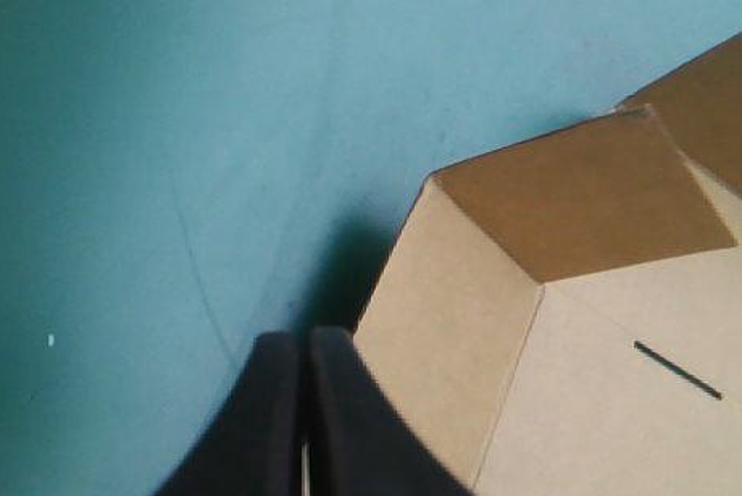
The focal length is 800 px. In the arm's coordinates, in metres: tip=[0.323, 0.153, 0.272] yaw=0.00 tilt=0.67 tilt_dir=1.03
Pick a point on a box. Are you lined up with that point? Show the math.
Box: pixel (560, 196)
Spot straight below the gripper: (100, 366)
Offset right in the image ≈ 0.170 m
Offset up in the image ≈ 0.061 m
Image right, in the arm's axes = (cos(yaw), sin(yaw)) = (cos(0.00), sin(0.00)) = (1.000, 0.000)
Image up, in the arm's axes = (-sin(yaw), cos(yaw)) = (0.000, 1.000)
Move = offset right × image right + offset up × image up = 0.170 × (1.000, 0.000) + 0.061 × (0.000, 1.000) = (0.170, 0.061) m
Target = tip + move = (0.323, 0.153) + (0.170, 0.061) = (0.493, 0.214) m
Length of the move = √(0.170² + 0.061²) = 0.181 m
Lined up (within 0.02 m)? 0.181 ≥ 0.02, so no
